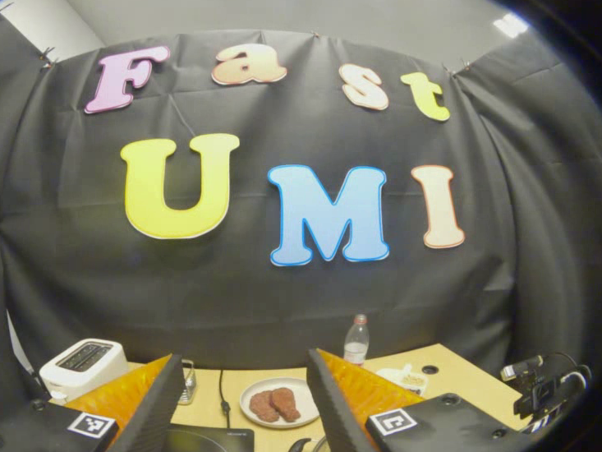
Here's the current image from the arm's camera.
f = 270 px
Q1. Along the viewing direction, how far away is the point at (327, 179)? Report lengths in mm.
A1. 765mm

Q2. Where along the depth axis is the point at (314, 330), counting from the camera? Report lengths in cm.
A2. 72cm

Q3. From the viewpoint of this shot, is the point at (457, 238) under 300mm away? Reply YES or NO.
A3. NO

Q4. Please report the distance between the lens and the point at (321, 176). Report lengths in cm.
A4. 76cm

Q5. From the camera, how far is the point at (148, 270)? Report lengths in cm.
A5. 62cm

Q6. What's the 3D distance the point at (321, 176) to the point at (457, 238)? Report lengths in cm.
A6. 56cm

